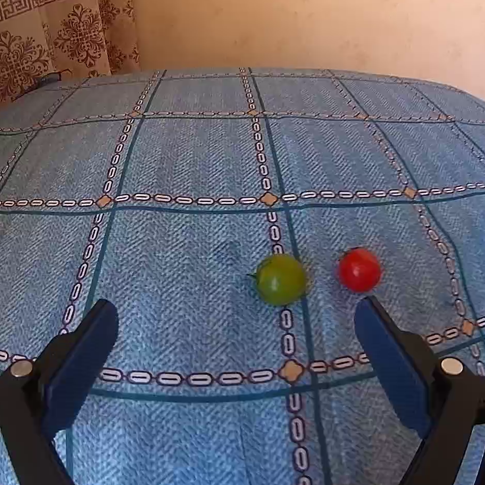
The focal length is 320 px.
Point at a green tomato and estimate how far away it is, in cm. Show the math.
Pixel: (281, 276)
Edges: (276, 254), (285, 305)
Apparent size = √((285 − 276)² + (305 − 254)²) = 52 px
True size ≈ 2.9 cm
Depth = focal length × true size ÷ apparent size = 320 × 2.9 ÷ 52 = 17.8 cm
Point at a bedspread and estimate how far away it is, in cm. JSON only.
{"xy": [232, 418], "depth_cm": 13.3}
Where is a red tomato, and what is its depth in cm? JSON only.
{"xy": [358, 268], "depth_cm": 17.4}
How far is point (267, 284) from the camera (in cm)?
16.7
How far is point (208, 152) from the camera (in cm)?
27.4
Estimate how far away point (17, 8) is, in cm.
34.3
